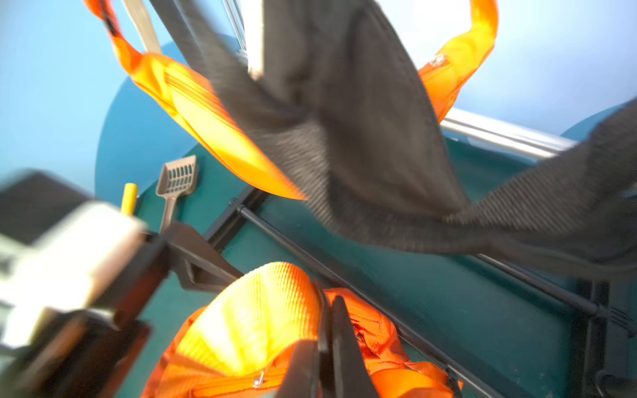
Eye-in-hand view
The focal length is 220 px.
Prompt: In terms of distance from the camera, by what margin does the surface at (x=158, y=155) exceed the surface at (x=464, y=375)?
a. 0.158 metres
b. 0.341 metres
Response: b

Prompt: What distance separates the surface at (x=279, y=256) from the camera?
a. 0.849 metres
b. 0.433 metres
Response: b

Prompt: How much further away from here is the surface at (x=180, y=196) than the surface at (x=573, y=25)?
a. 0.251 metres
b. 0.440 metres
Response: a

